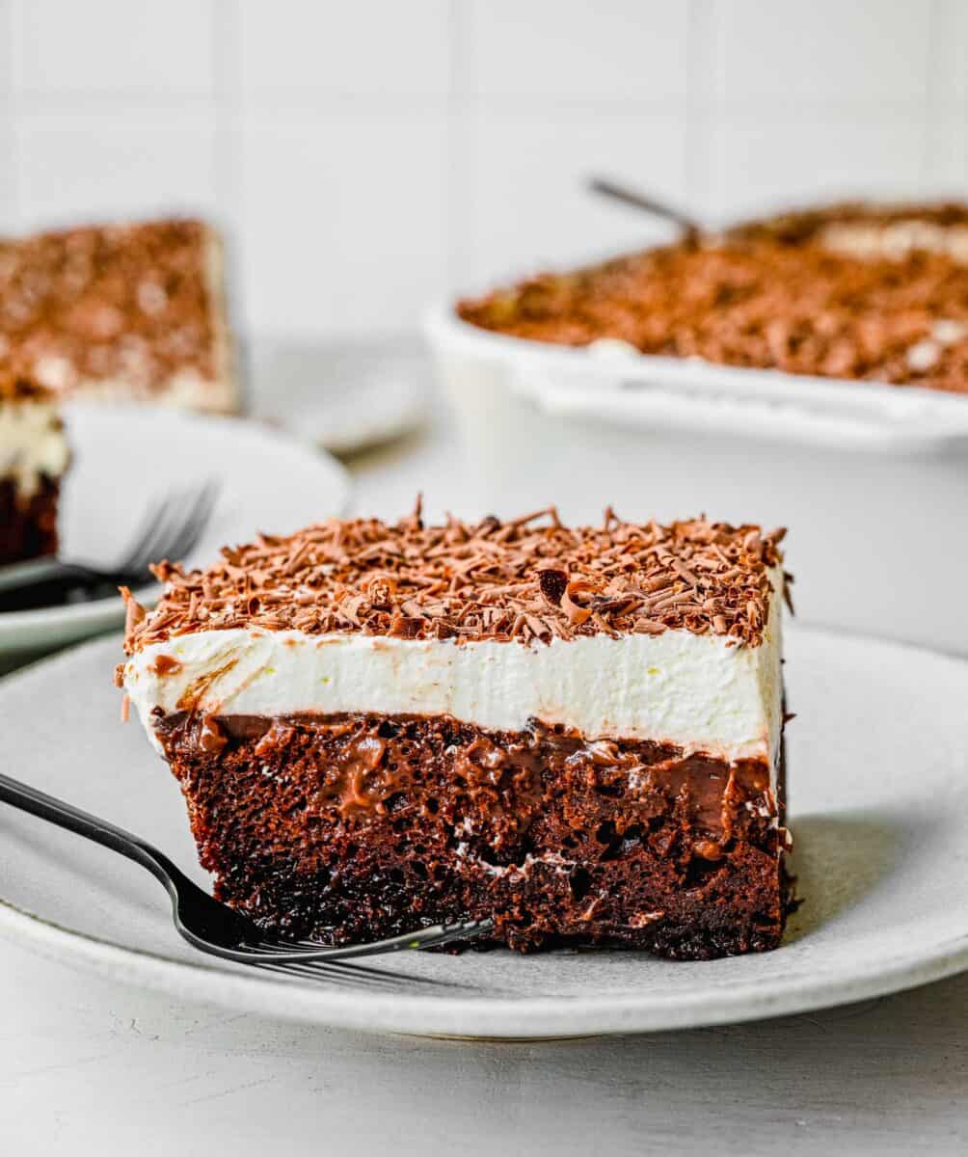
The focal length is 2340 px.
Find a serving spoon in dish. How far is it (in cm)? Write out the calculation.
Pixel: (647, 204)
Endpoints: (589, 179), (707, 231)
Size in pixels = √((707 − 589)² + (231 − 179)²) = 129 px
Actual size ≈ 3.1 cm
Distance = focal length × actual size ÷ size in pixels = 2340 × 3.1 ÷ 129 = 56.2 cm
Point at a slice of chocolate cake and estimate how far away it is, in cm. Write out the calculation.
Pixel: (480, 727)
Endpoints: (128, 694), (781, 754)
Size in pixels = √((781 − 128)² + (754 − 694)²) = 656 px
Actual size ≈ 8.5 cm
Distance = focal length × actual size ÷ size in pixels = 2340 × 8.5 ÷ 656 = 30.3 cm
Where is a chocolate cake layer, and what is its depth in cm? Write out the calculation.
Pixel: (482, 829)
Endpoints: (186, 797), (778, 867)
Size in pixels = √((778 − 186)² + (867 − 797)²) = 596 px
Actual size ≈ 7.8 cm
Distance = focal length × actual size ÷ size in pixels = 2340 × 7.8 ÷ 596 = 30.6 cm
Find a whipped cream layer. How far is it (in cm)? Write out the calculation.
Pixel: (485, 684)
Endpoints: (128, 670), (781, 693)
Size in pixels = √((781 − 128)² + (693 − 670)²) = 653 px
Actual size ≈ 8.3 cm
Distance = focal length × actual size ÷ size in pixels = 2340 × 8.3 ÷ 653 = 29.7 cm
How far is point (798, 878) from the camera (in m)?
0.313
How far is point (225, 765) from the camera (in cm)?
30.8
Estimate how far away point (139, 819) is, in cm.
32.1
